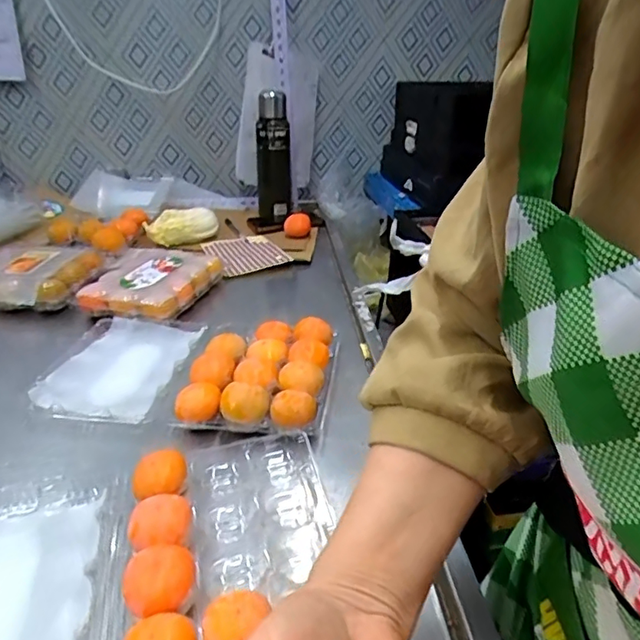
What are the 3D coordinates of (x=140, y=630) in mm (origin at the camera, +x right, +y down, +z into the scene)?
(-118, 204, 345)

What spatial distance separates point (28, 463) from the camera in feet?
1.758

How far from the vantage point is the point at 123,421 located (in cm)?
56.6

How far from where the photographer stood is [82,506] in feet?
1.551

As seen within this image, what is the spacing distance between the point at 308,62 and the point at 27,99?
0.638 meters

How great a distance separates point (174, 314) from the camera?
2.501 ft

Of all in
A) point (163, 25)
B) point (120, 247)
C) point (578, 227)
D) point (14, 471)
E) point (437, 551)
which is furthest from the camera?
point (163, 25)

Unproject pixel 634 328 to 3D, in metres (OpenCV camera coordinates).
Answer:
(0.112, 0.003, 0.187)

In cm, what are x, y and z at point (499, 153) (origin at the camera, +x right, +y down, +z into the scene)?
(8.3, -7.7, 24.3)

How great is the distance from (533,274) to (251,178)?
40.84 inches

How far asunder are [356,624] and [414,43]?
1312 millimetres

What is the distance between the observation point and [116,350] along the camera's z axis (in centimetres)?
70.9

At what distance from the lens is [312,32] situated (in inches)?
47.12

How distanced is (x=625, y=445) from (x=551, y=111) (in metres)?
0.140

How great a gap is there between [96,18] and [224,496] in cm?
104.9

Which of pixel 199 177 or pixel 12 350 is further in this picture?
pixel 199 177

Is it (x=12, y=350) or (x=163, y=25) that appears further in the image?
(x=163, y=25)

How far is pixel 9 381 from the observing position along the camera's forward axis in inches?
25.94

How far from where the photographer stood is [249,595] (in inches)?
14.36

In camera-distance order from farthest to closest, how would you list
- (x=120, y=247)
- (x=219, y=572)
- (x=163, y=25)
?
(x=163, y=25) > (x=120, y=247) > (x=219, y=572)

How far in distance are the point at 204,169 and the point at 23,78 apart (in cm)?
43.2

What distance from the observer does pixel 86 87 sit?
1206mm

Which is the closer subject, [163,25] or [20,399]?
[20,399]
